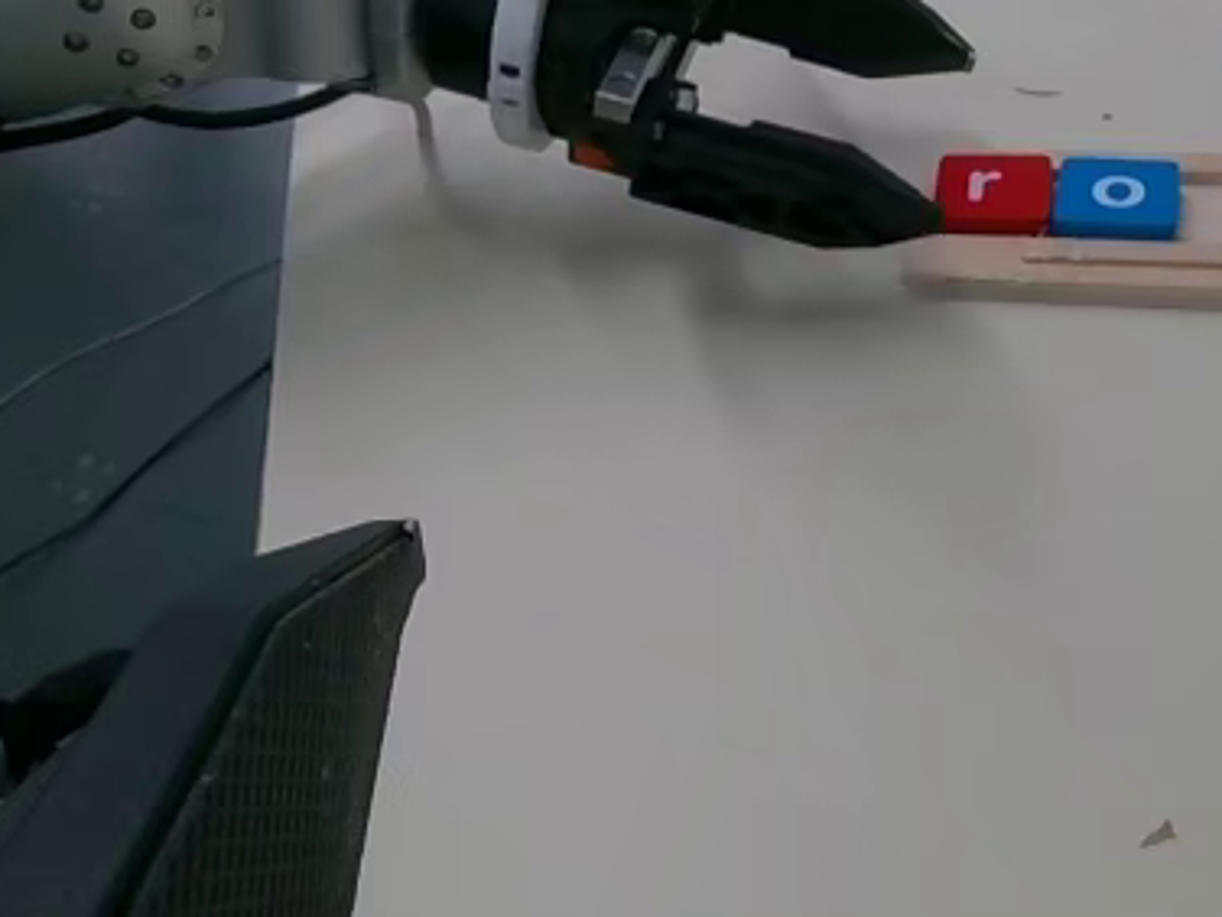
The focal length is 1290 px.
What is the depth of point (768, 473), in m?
0.29
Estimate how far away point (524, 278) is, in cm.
35.4
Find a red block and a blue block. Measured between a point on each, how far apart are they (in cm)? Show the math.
Red block: at (992, 196), depth ≈ 33.7 cm
Blue block: at (1109, 196), depth ≈ 33.0 cm
Offset across the image ≈ 2.9 cm
Depth offset = 33.7 - 33.0 = 0.7 cm
Distance = sqrt(offset across the image^2 + depth offset^2) = sqrt(2.9^2 + 0.7^2) = 3.0 cm
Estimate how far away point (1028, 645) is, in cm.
24.4
